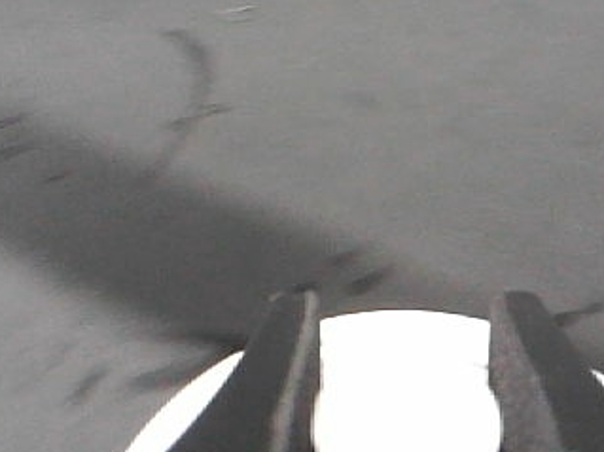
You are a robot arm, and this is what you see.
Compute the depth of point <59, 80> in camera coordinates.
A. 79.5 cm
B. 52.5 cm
B
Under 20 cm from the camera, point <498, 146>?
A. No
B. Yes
A
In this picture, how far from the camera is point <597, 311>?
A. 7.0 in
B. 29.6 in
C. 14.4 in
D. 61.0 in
C
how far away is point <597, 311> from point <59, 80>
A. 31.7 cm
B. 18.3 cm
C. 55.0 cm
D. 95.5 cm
A
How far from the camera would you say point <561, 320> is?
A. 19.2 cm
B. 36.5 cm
B
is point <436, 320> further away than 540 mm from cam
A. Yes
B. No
B
